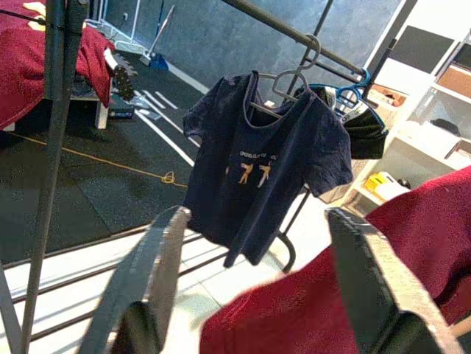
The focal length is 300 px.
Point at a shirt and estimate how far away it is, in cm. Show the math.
Position in the image: (257, 158)
Endpoints: (200, 101), (290, 203)
Apparent size = √((290 − 200)² + (203 − 101)²) = 136 px
Real size ≈ 36.5 cm
Distance from the camera = focal length × real size ÷ apparent size = 300 × 36.5 ÷ 136 = 80.5 cm
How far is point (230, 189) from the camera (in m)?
0.812
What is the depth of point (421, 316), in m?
0.065
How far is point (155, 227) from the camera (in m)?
0.090
